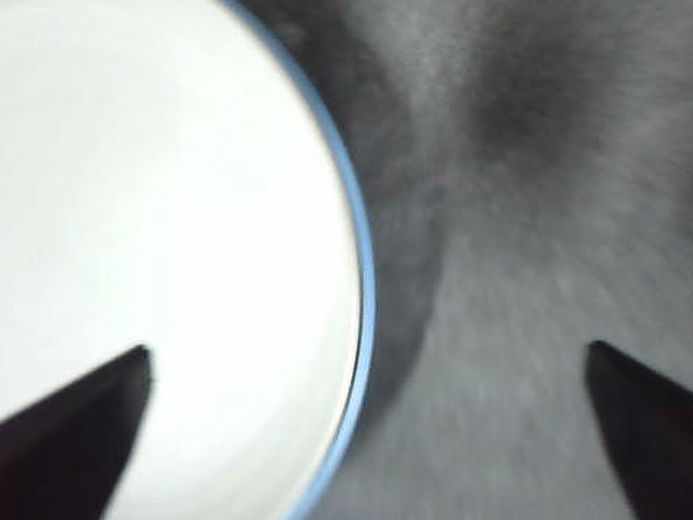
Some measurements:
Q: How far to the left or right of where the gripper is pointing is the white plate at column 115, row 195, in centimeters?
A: left 7.9
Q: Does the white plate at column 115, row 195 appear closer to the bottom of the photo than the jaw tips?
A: no
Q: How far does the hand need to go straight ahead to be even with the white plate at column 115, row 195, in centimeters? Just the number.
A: 8.3
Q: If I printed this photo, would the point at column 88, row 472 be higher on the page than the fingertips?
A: no
